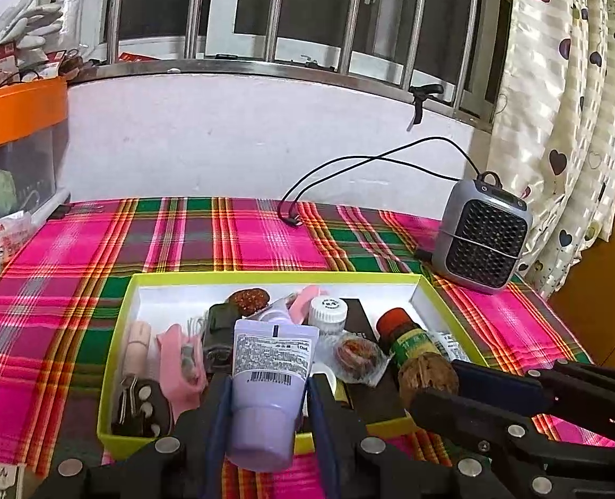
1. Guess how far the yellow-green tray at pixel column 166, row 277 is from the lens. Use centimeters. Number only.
25.3
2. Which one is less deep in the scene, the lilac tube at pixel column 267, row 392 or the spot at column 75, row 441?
lilac tube at pixel column 267, row 392
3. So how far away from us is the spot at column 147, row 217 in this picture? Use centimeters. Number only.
41.1
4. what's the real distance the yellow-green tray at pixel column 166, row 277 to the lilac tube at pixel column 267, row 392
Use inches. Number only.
7.3
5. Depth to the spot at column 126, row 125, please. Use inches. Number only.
19.2
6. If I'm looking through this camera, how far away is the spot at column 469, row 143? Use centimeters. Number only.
68.7
